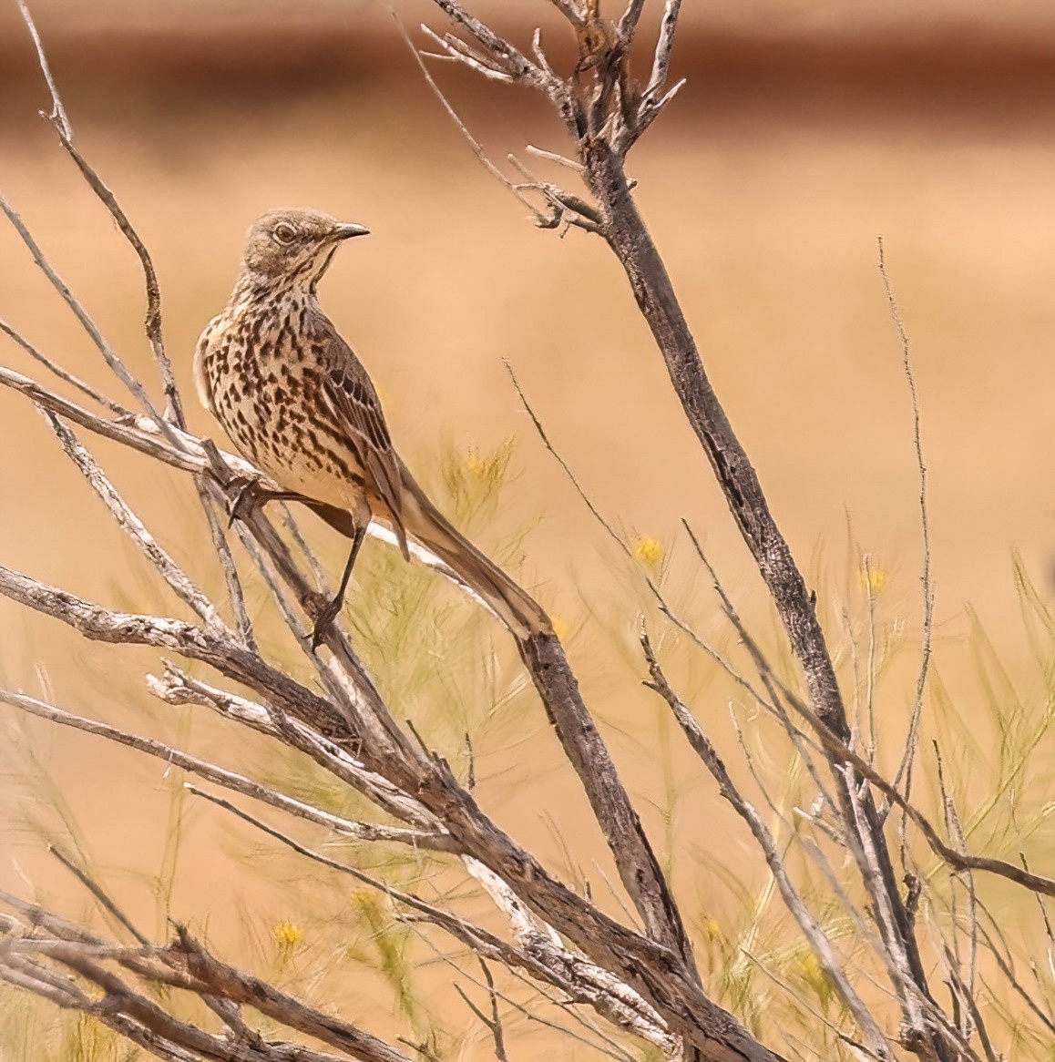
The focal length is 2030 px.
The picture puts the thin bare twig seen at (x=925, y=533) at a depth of 65 cm.
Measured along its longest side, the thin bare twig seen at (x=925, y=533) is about 18 cm.
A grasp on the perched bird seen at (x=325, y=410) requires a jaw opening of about 6 cm.
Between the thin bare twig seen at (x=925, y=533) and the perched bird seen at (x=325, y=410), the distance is 25 cm.
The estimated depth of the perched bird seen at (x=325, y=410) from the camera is 78 cm.
